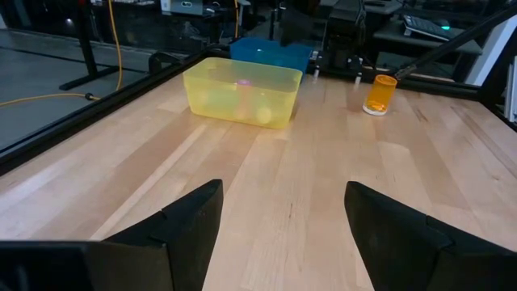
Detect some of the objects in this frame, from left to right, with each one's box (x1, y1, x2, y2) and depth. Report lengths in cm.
- yellow plastic bin: [183, 57, 302, 129]; 41.7 cm
- black keyboard: [403, 15, 455, 41]; 107.2 cm

